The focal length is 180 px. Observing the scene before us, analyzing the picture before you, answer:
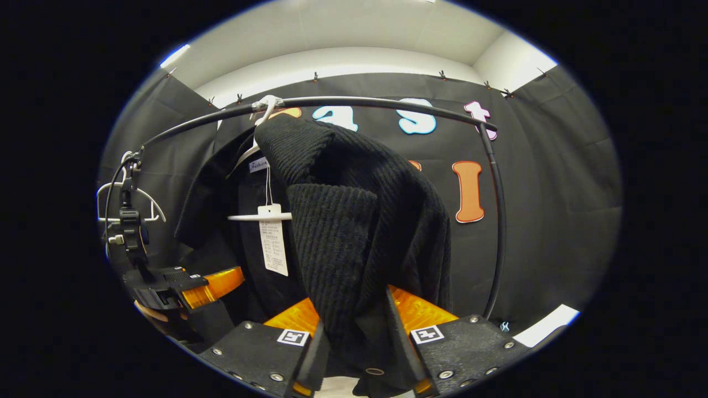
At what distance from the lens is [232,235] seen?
0.23 m

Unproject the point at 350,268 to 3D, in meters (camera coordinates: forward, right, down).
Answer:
(0.090, -0.003, 0.040)

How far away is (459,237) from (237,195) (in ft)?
2.75

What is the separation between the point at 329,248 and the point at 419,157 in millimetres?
779

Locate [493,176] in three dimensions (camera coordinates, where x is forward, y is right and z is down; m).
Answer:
(0.280, 0.286, -0.065)

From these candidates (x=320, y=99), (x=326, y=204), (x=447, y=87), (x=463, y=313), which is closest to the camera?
(x=326, y=204)

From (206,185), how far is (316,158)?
7.83 inches

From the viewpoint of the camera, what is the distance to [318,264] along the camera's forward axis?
8.7 centimetres

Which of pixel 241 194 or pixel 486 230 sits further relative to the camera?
pixel 486 230

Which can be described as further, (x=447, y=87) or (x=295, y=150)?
(x=447, y=87)

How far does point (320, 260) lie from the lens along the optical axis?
0.285 ft

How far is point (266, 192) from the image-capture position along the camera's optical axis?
0.628 feet

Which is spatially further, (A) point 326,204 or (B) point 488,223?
(B) point 488,223

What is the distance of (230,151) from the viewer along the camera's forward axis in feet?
0.64

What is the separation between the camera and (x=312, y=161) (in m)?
0.10

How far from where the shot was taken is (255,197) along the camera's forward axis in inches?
8.11

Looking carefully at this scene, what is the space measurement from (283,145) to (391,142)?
2.491 feet

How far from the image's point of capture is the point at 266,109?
0.660 ft

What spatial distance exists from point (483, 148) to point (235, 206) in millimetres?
1092

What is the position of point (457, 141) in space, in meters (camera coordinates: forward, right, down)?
(0.757, 0.531, -0.365)

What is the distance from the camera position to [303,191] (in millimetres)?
91

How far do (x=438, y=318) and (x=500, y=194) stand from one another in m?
0.33

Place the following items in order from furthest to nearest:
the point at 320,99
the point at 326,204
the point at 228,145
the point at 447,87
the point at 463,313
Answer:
the point at 447,87 → the point at 463,313 → the point at 320,99 → the point at 228,145 → the point at 326,204
